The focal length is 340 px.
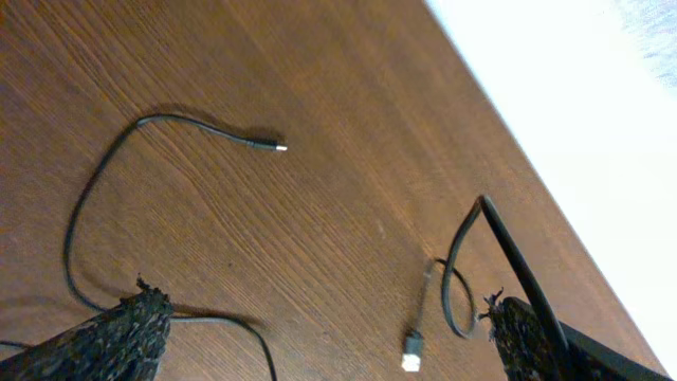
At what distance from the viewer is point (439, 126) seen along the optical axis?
304mm

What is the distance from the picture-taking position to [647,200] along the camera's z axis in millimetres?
283

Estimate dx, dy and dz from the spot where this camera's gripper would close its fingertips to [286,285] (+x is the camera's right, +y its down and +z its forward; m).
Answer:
(-0.037, 0.034, 0.154)

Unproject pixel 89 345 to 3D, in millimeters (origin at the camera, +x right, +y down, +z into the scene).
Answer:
(-48, 30, 65)

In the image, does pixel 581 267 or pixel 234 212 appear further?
pixel 581 267

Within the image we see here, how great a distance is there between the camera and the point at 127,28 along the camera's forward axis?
0.708 ft

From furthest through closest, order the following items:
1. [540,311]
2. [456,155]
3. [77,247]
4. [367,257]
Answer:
[456,155]
[367,257]
[77,247]
[540,311]

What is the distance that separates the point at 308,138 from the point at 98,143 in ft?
0.440

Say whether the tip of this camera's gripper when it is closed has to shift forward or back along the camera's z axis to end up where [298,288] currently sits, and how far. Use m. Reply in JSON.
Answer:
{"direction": "forward", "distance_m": 0.158}

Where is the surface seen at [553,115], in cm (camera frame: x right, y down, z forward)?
(18.3, -6.4, 29.1)

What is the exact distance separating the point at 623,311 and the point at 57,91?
22.46 inches

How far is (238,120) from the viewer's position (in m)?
0.240

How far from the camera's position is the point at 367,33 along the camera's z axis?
0.280 m

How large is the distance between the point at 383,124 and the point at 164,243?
185mm

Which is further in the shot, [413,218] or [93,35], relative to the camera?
[413,218]

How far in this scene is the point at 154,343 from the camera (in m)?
0.088

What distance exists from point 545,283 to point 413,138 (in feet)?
0.691

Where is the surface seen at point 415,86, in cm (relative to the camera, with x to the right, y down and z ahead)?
(6.6, -9.1, 29.6)

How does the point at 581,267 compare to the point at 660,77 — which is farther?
the point at 581,267

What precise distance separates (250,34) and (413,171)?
166mm

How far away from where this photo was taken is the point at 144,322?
8.3 cm

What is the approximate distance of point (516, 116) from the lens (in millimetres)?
321

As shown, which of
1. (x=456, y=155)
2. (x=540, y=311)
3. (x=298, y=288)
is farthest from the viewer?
(x=456, y=155)

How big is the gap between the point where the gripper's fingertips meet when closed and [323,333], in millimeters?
180

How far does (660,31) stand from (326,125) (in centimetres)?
21.5

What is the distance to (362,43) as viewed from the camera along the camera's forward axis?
0.911 feet

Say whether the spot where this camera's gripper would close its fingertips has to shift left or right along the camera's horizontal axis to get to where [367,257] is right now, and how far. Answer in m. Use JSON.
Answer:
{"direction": "right", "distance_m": 0.024}
